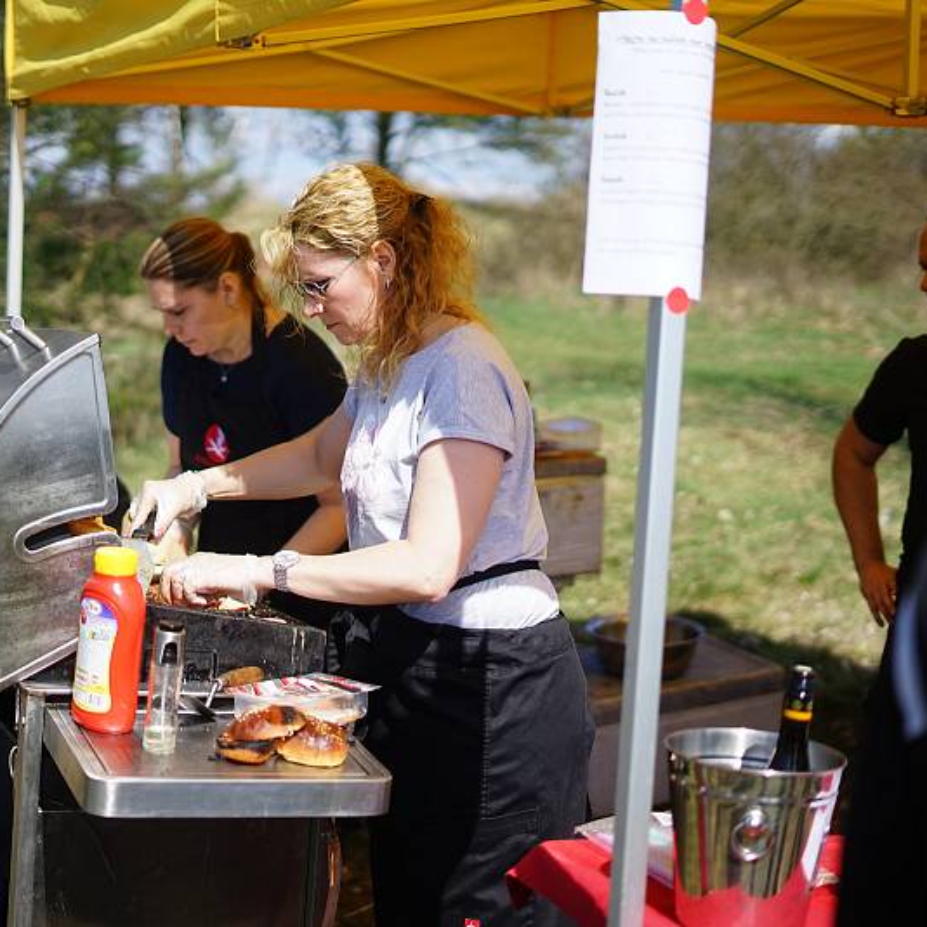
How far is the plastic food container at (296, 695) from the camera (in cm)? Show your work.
Edges: (227, 690), (368, 702)
Actual size ≈ 22.2 cm
Size in the image = √((368 − 227)² + (702 − 690)²) = 142 px
Focal length ≈ 1450 px
Depth = focal length × actual size ÷ size in the image = 1450 × 22.2 ÷ 142 = 226.7 cm
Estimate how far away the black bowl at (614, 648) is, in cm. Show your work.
Edges: (581, 635), (702, 634)
Actual size ≈ 35.4 cm
Size in the image = √((702 − 581)² + (635 − 634)²) = 121 px
Depth = focal length × actual size ÷ size in the image = 1450 × 35.4 ÷ 121 = 424.2 cm
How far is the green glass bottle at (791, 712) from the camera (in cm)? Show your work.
Edges: (796, 665), (788, 772)
Actual size ≈ 13.1 cm
Size in the image = √((796 − 788)² + (772 − 665)²) = 107 px
Depth = focal length × actual size ÷ size in the image = 1450 × 13.1 ÷ 107 = 177.5 cm
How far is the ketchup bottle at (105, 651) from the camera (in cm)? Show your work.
Edges: (119, 545), (101, 734)
Actual size ≈ 28.3 cm
Size in the image = √((119 − 101)² + (734 − 545)²) = 190 px
Depth = focal length × actual size ÷ size in the image = 1450 × 28.3 ÷ 190 = 216.0 cm
